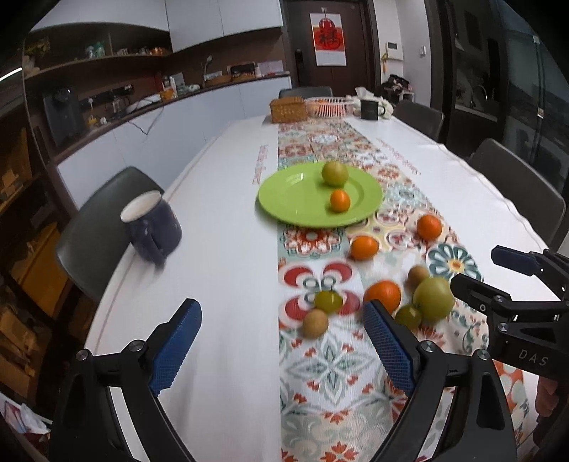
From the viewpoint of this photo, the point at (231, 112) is 170.8 cm away.
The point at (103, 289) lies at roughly 29.6 cm from the camera.
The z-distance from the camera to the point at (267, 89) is 158.2 cm.
